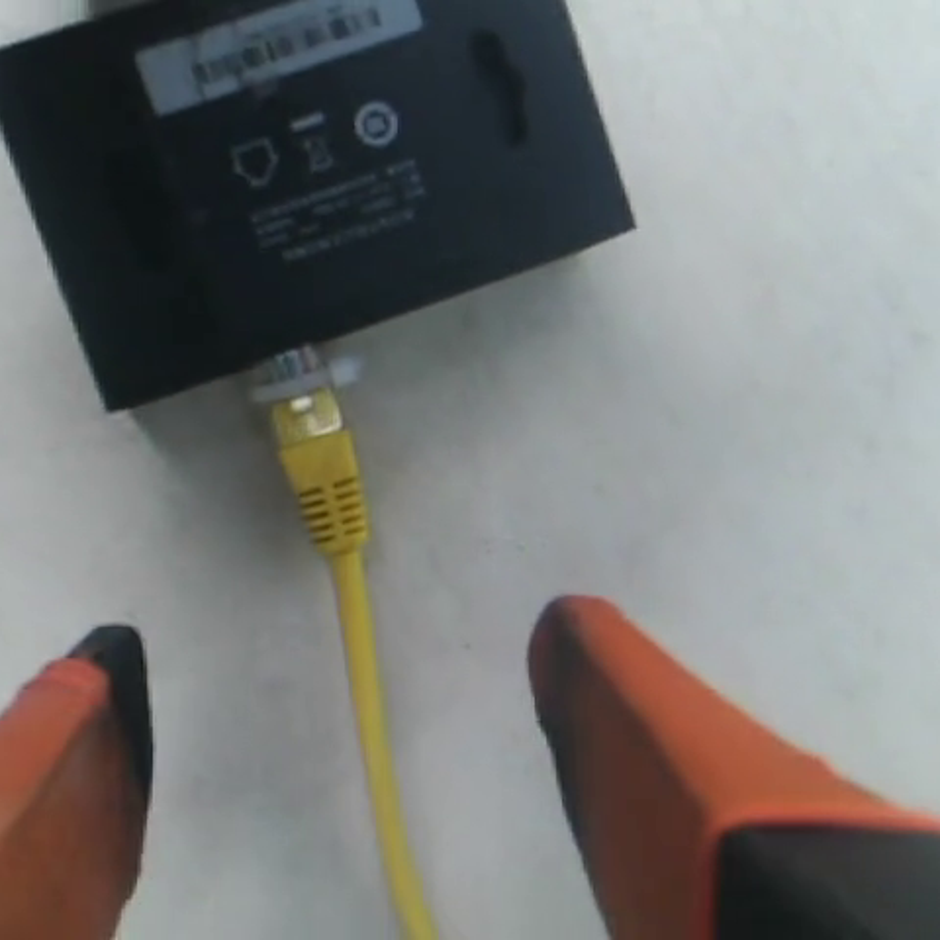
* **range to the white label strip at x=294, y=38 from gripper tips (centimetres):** 9.3
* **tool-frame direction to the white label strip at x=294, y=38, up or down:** up
